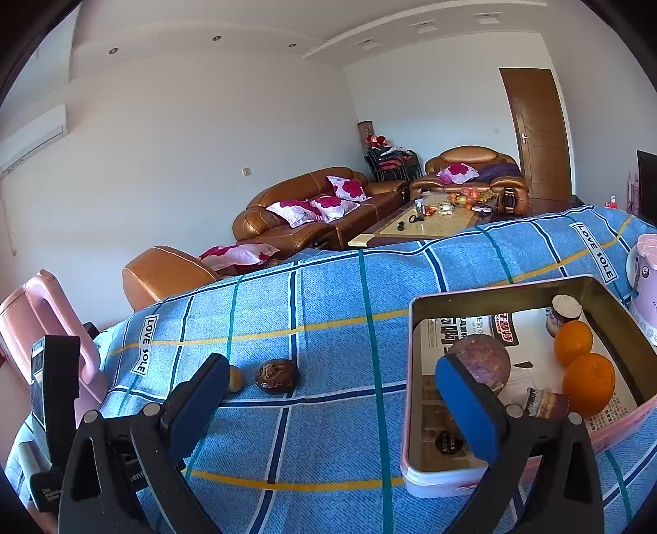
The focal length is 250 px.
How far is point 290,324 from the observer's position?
260 mm

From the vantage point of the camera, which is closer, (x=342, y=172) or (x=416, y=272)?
(x=416, y=272)

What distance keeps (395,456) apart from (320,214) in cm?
227.9

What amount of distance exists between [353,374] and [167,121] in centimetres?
265.9

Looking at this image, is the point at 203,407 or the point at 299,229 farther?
the point at 299,229

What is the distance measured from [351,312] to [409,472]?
0.569 feet

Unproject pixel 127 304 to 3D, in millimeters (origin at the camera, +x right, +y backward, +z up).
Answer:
(-1740, -1634, -182)

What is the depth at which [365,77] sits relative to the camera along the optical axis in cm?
325.3

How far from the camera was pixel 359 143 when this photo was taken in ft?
12.551

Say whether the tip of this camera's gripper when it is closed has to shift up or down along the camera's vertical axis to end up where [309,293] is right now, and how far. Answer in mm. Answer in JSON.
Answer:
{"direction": "up", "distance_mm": 25}

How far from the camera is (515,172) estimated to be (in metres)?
2.299

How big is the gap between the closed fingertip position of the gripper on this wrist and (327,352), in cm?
11.3

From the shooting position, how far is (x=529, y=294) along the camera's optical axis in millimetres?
179

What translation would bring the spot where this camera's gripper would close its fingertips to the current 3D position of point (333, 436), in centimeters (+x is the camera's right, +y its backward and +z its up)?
(0.1, -3.1, -7.5)

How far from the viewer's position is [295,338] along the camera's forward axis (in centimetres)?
25.1

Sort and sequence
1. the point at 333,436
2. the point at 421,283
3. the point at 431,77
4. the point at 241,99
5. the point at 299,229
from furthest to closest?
1. the point at 431,77
2. the point at 241,99
3. the point at 299,229
4. the point at 421,283
5. the point at 333,436

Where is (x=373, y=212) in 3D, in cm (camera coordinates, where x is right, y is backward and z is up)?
(43.0, -249.8, 72.4)

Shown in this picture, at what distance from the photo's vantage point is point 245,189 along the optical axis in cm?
244.2

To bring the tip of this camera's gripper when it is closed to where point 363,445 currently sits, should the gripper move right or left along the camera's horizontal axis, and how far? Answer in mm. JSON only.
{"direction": "right", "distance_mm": 21}

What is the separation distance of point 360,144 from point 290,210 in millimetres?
2549

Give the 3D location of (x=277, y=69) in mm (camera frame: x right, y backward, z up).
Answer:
(-719, -2415, 2855)

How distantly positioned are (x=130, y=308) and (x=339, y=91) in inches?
167.54

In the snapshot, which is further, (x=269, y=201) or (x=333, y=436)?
(x=269, y=201)

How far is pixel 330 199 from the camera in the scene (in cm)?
250.4

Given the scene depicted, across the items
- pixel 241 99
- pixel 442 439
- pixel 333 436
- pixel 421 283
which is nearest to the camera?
pixel 442 439

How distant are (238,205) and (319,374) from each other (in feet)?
8.349

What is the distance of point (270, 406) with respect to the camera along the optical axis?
0.651ft
